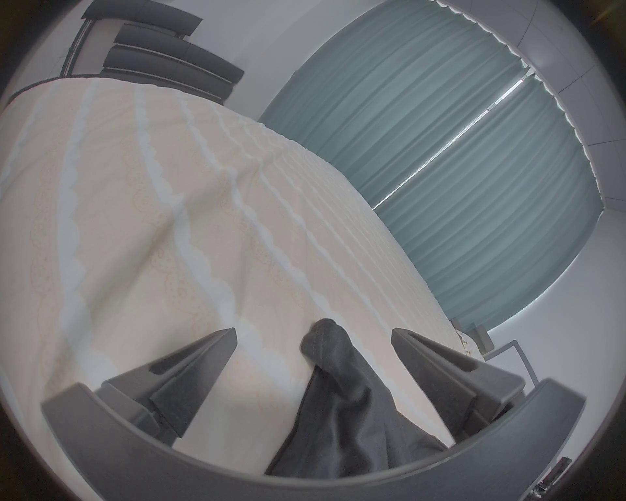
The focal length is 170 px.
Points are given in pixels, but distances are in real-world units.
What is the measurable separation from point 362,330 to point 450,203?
4.762ft

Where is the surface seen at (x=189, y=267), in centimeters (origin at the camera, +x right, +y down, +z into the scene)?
(-7.5, 1.1, 8.9)

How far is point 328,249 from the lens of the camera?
23.8cm

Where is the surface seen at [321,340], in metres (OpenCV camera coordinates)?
(0.006, 0.066, 0.115)

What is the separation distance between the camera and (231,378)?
0.070 metres

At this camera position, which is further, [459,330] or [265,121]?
[265,121]

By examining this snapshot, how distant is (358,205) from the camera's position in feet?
2.285

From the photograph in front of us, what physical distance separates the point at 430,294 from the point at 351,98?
1709 millimetres

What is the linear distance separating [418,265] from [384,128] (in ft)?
3.971

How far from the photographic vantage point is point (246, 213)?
15.8 centimetres

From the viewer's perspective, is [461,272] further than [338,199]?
Yes

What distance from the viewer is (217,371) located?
0.215 ft

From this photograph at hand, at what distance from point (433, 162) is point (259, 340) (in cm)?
157.2

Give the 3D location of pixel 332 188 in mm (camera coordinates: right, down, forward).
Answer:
(67, -208, 542)

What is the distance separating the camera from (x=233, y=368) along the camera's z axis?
7.4 cm

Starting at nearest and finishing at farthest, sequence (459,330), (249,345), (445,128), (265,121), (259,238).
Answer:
(249,345) < (259,238) < (445,128) < (459,330) < (265,121)

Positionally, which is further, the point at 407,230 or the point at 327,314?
the point at 407,230

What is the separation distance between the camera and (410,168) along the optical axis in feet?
3.794

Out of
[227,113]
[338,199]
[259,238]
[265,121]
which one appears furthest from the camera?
[265,121]

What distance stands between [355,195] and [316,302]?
816 millimetres

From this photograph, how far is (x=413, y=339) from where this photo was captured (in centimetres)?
7.1

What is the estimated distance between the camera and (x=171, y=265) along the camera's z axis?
0.266 ft

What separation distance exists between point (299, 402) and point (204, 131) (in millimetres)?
321
